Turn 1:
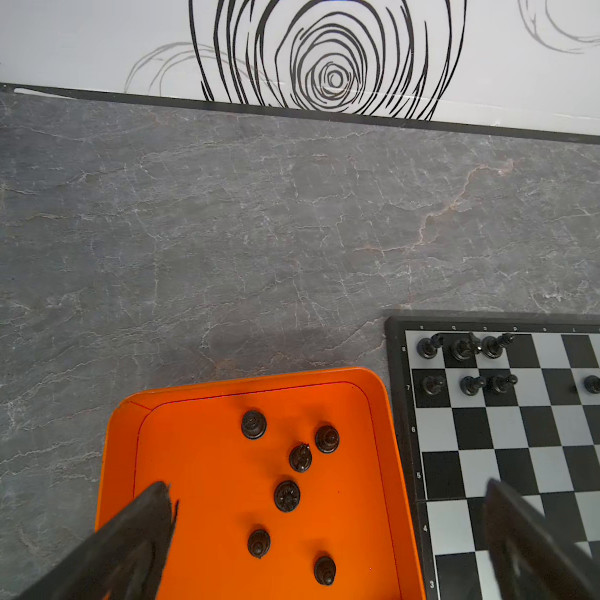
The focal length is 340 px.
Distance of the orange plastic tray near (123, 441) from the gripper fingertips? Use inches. 7.7 inches
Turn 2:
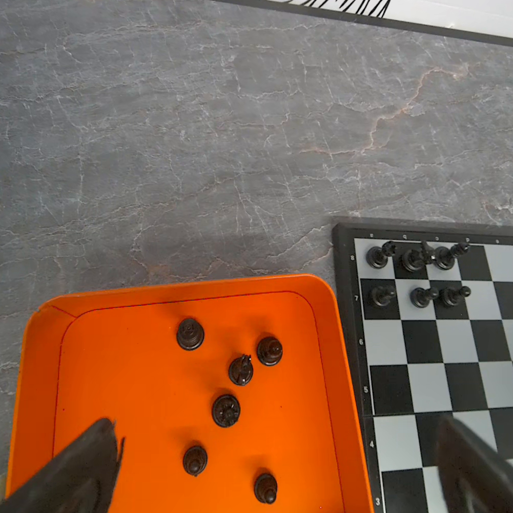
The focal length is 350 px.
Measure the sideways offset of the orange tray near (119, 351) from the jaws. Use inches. 4.3 inches to the left
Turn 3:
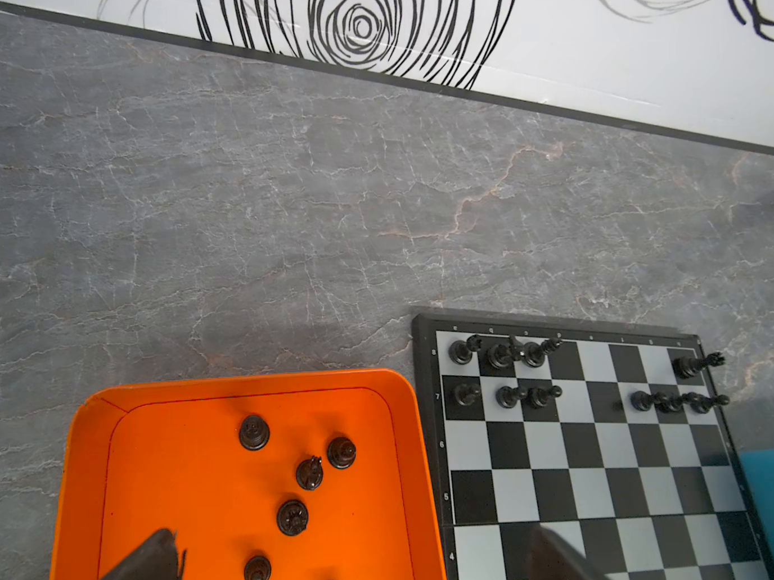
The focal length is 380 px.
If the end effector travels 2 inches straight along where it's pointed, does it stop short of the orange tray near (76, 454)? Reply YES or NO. YES
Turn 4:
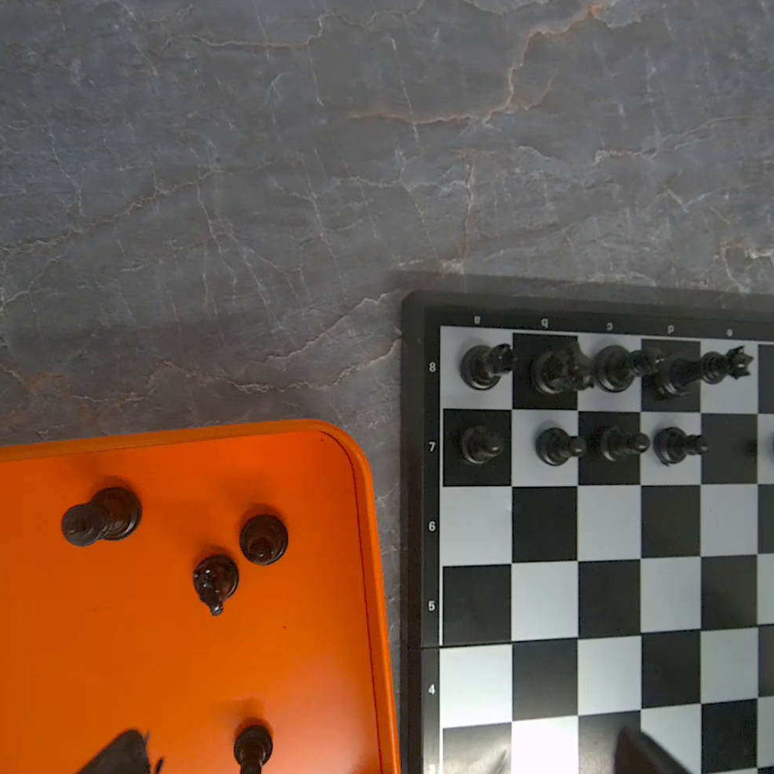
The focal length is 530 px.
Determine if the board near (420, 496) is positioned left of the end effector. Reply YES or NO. NO
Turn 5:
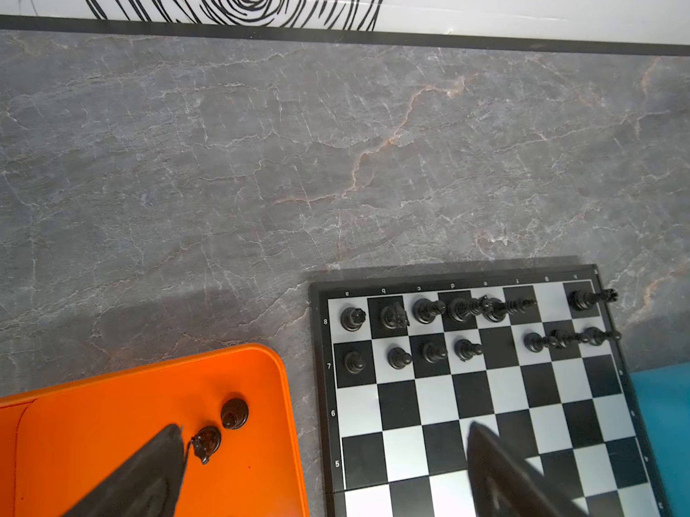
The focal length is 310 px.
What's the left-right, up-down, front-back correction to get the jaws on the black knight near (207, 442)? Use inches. 3.1 inches to the left / 4.2 inches down / 2.9 inches forward
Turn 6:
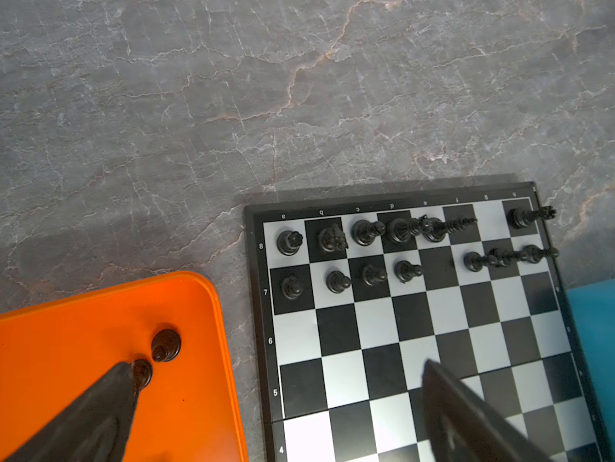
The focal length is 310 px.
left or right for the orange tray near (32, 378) Left
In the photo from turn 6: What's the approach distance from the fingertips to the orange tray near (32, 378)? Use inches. 2.9 inches
